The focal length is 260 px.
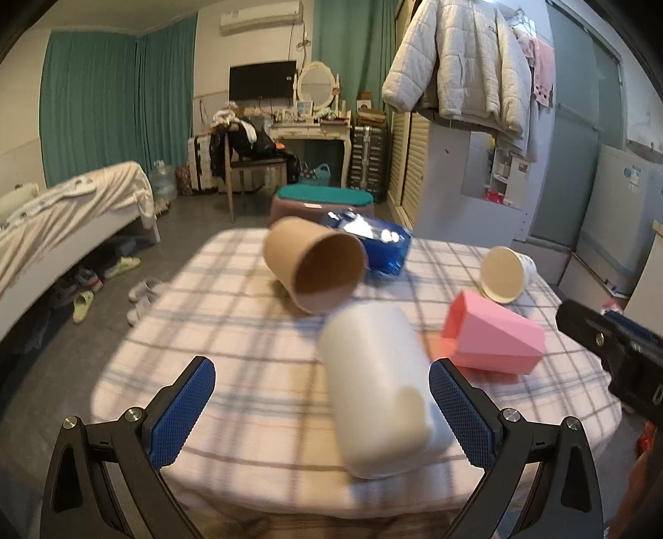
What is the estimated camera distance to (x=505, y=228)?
3.939ft

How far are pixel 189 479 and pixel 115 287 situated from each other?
1.436m

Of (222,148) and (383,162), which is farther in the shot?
(383,162)

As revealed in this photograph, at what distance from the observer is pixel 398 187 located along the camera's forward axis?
1.921 meters

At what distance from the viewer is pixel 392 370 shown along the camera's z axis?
5.34 inches

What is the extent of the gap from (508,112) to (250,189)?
2.309 m

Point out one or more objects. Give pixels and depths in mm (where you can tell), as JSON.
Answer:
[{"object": "bed", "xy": [56, 216]}, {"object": "plain white cup", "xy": [380, 389], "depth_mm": 127}, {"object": "checked table", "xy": [229, 334], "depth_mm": 231}, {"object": "brown paper cup", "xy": [314, 264], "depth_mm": 325}, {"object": "blue bottle", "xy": [374, 245], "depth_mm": 300}]

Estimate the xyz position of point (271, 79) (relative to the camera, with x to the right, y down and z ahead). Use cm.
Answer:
(-58.3, -197.1, 211.9)

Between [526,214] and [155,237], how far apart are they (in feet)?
7.680

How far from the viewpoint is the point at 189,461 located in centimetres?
12.1

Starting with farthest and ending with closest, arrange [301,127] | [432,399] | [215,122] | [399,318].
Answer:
[301,127]
[215,122]
[399,318]
[432,399]

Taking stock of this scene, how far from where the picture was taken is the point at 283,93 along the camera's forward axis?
7.232 ft

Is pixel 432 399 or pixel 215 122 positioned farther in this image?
pixel 215 122

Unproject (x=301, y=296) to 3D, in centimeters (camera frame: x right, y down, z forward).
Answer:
(-3.3, 2.9, 28.2)

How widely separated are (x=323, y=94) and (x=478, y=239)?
199.5 cm

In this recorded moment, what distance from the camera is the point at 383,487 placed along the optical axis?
0.121 m

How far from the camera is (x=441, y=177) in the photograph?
1110mm

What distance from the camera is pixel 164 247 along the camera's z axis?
1454mm
